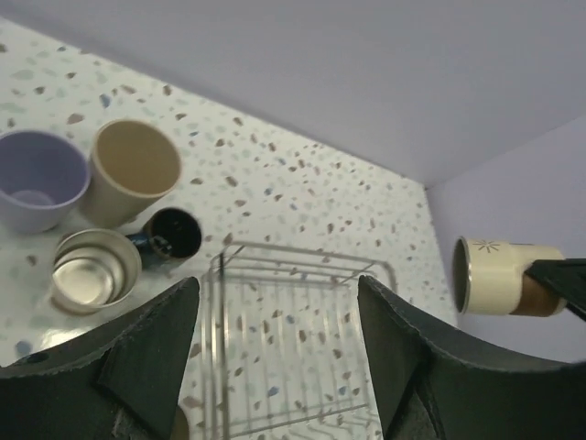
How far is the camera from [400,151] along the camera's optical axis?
84.2 cm

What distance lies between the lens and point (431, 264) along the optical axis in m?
0.884

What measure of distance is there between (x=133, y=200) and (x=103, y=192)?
0.101 ft

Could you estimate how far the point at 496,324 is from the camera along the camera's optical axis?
82.5 cm

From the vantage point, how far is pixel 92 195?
0.363 meters

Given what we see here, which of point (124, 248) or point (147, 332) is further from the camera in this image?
point (124, 248)

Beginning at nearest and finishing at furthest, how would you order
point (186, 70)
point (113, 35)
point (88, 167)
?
point (88, 167), point (113, 35), point (186, 70)

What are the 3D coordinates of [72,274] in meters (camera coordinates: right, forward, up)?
(-0.251, 0.392, -0.057)

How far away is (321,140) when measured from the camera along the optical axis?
2.517ft

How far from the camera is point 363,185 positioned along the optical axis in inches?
32.19

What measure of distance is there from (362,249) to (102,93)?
0.524 meters

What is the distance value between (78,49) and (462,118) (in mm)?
701

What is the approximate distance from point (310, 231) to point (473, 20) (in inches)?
16.51

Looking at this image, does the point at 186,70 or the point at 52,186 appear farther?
the point at 186,70

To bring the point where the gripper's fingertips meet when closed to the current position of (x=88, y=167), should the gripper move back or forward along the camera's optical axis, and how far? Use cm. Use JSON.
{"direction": "forward", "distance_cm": 19.1}

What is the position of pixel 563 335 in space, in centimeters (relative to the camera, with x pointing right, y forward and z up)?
(54.4, 72.5, -23.2)

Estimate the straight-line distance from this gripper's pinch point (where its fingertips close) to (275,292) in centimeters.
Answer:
41.8

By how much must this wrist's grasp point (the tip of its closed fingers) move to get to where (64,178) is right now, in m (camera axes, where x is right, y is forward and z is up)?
(-0.236, 0.220, 0.071)

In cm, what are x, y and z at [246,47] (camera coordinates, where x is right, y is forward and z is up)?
(-7.9, 53.8, 26.6)

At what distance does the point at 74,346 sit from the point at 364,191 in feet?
2.505

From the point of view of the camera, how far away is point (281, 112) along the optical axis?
0.679 m

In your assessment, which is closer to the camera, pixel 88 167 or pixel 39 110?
pixel 88 167

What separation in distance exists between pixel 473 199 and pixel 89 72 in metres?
0.876

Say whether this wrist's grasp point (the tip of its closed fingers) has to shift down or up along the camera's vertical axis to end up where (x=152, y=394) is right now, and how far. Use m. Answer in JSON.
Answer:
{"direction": "down", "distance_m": 0.023}

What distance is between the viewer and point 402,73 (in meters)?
0.618

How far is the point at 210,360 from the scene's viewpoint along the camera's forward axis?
45.5 centimetres

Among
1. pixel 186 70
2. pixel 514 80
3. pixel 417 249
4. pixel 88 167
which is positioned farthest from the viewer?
pixel 417 249
